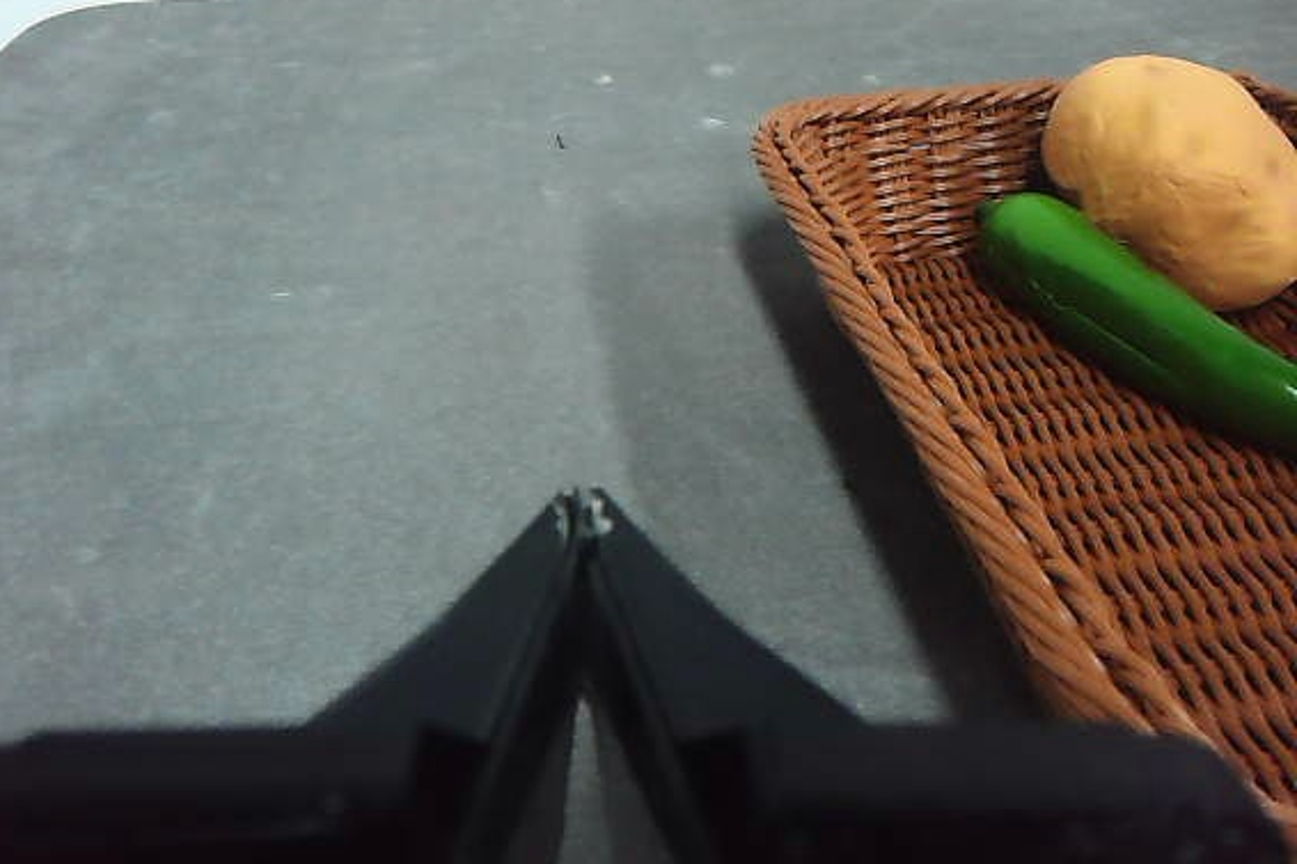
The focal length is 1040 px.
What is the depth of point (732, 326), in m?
0.369
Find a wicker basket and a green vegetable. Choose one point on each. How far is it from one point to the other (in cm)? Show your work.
Wicker basket: at (908, 338), depth ≈ 25.1 cm
Green vegetable: at (1137, 315), depth ≈ 30.4 cm
Offset across the image ≈ 8.3 cm
Depth offset = 30.4 - 25.1 = 5.3 cm
Total distance = √(offset across the image² + depth offset²) = √(8.3² + 5.3²) = 9.8 cm
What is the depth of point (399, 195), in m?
0.465
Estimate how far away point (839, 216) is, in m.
0.304
